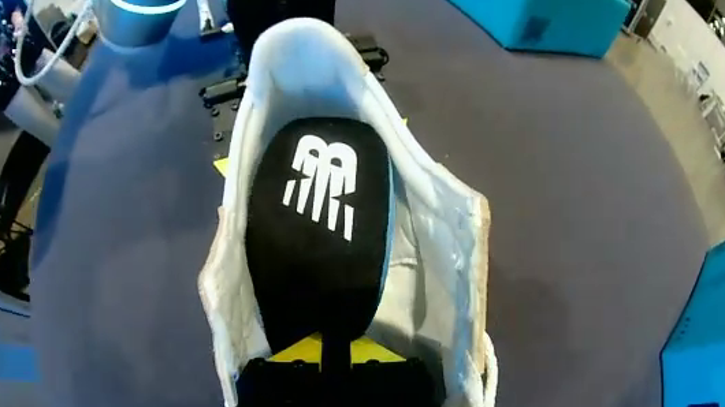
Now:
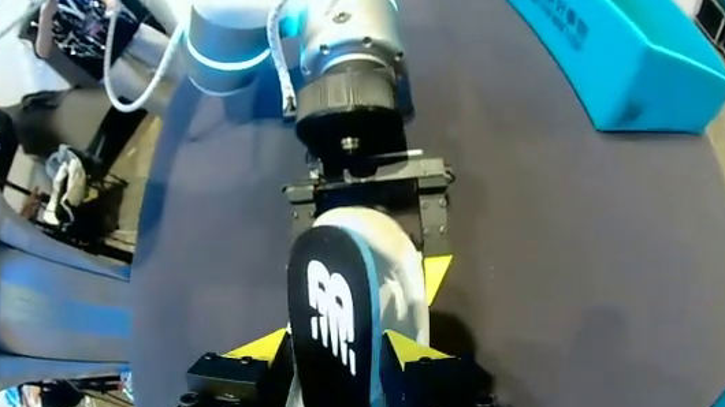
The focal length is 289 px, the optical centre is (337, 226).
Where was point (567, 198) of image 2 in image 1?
[495, 96]
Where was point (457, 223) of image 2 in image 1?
hidden
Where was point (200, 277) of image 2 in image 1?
[103, 248]
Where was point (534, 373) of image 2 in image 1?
[533, 254]
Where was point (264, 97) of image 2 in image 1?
[173, 61]
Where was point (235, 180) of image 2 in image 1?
[142, 135]
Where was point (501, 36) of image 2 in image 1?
out of view
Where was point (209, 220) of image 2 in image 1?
[113, 181]
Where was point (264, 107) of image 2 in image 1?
[173, 68]
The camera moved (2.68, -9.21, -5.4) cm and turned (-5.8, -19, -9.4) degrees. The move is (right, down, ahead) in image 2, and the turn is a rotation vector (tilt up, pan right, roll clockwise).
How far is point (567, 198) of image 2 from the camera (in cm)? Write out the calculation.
Match in image 1: (495, 96)
Lens distortion: too large to triangulate
Estimated depth: about 21.2 cm
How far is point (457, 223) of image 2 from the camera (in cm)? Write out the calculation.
Match in image 1: hidden, so can't triangulate
Estimated depth: about 24.2 cm
